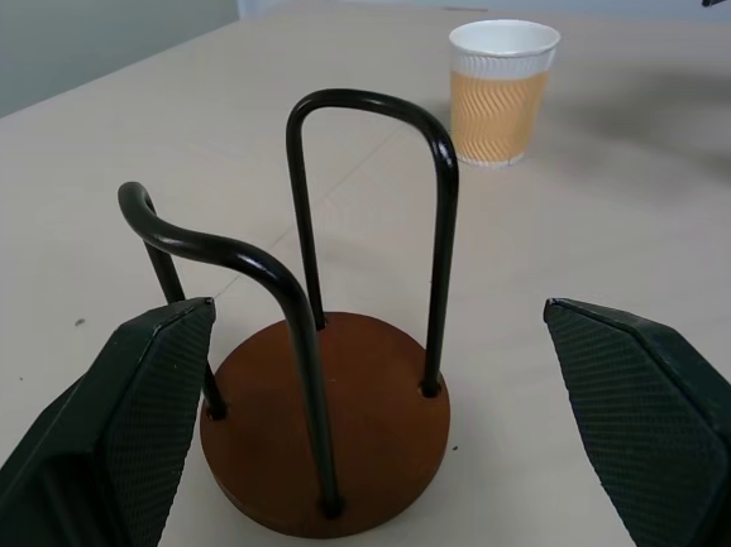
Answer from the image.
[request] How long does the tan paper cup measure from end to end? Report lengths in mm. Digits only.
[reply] 105
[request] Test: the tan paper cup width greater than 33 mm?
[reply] yes
